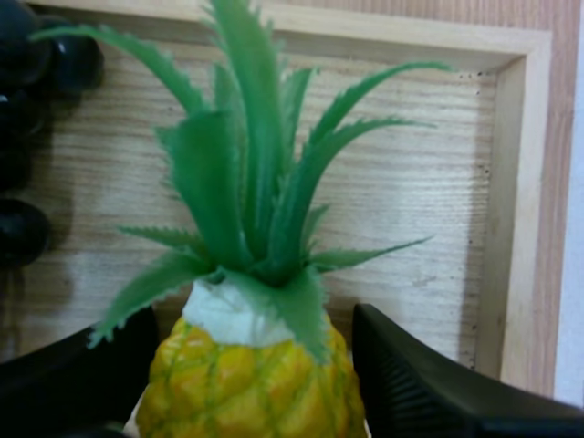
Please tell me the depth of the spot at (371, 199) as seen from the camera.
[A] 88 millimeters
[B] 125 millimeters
[B] 125 millimeters
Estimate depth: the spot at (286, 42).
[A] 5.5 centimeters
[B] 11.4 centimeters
[B] 11.4 centimeters
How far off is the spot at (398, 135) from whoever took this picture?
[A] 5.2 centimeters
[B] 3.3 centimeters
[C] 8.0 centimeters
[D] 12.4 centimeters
[D] 12.4 centimeters
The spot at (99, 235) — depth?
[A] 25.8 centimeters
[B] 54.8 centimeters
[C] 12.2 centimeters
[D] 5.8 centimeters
[C] 12.2 centimeters
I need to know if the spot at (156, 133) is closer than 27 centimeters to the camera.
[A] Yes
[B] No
[A] Yes
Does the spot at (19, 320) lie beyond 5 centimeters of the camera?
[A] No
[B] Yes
[B] Yes
